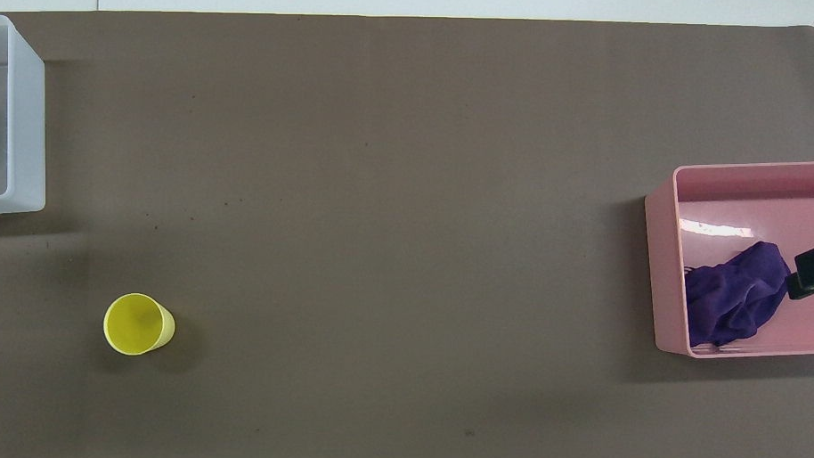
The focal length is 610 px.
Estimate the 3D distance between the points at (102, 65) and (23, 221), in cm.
25.1
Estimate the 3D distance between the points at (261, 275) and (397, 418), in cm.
27.5
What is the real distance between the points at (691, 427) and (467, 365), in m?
0.321
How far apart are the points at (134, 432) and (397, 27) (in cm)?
68.7
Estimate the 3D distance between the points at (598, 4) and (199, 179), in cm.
63.4
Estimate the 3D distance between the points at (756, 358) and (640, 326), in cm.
16.4
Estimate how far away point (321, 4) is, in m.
0.886
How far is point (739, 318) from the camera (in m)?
0.812
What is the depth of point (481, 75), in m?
0.881
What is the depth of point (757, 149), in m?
0.876
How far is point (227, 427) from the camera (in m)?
0.840
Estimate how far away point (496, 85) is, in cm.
87.9
